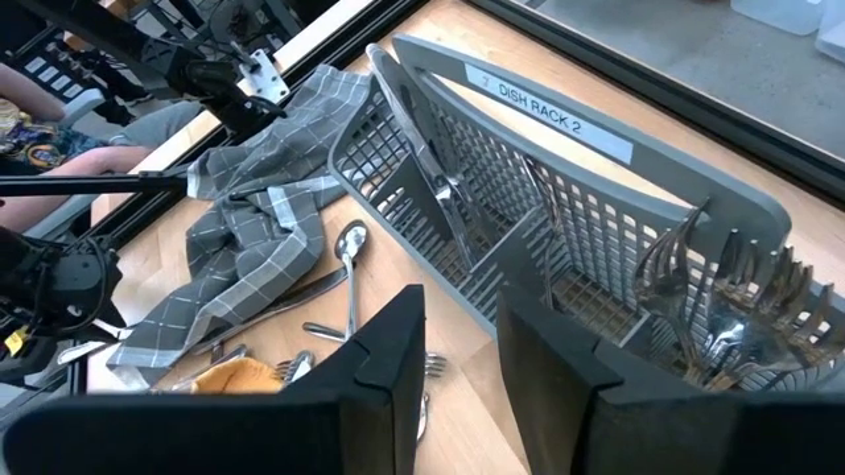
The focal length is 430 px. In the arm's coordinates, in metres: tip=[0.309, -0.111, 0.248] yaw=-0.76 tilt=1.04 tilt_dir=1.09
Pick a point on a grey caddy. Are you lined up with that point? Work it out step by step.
Grey caddy: at (580, 226)
Spot straight below the gripper: (590, 452)
Offset right in the picture ≈ 0.031 m, ignoring height (the point only appears left of the landing spot because of the viewpoint)
Offset up in the picture ≈ 0.107 m
Picture right, in the arm's axes = (cos(yaw), sin(yaw)) = (cos(-0.76), sin(-0.76)) = (0.725, -0.689)
Picture up, in the arm's axes = (-sin(yaw), cos(yaw)) = (0.689, 0.725)
Move = offset right × picture right + offset up × picture up = 0.031 × (0.725, -0.689) + 0.107 × (0.689, 0.725) = (0.096, 0.056) m
New position = tip + move = (0.309, -0.111) + (0.096, 0.056) = (0.405, -0.055) m
Distance to move = √(0.096² + 0.056²) = 0.111 m
Lined up (within 0.02 m)? 0.111 ≥ 0.02, so no
